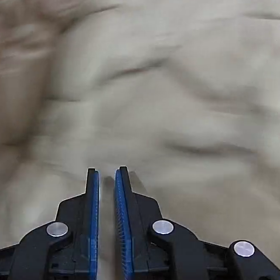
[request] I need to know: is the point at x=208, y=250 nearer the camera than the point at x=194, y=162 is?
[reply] yep
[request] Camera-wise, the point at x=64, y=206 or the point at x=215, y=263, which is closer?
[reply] From the camera's viewpoint, the closer of the point at x=64, y=206 and the point at x=215, y=263 is the point at x=215, y=263.
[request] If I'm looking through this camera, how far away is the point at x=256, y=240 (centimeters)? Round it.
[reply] The point at x=256, y=240 appears at a camera distance of 10 cm.
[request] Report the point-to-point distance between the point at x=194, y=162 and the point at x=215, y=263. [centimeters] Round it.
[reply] Taking depth into account, the point at x=194, y=162 and the point at x=215, y=263 are 6 cm apart.
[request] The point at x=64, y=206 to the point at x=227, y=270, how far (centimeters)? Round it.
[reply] The real-world distance between the point at x=64, y=206 and the point at x=227, y=270 is approximately 6 cm.
